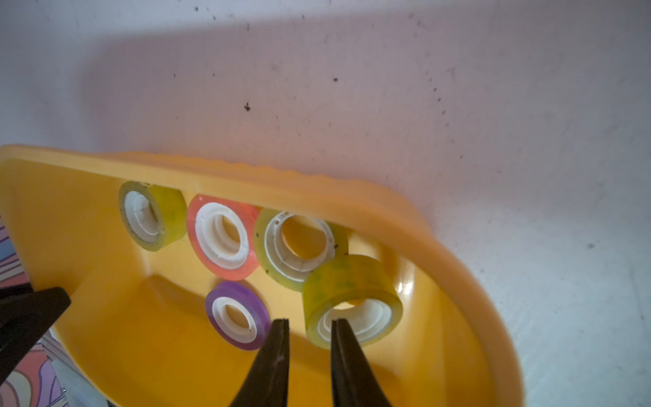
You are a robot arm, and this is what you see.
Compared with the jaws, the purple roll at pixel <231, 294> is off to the left.
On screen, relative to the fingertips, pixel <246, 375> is lower.
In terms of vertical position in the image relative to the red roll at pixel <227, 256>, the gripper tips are further down.
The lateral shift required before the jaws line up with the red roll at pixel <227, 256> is 6 cm left.
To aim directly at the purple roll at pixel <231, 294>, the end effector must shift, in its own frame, down.
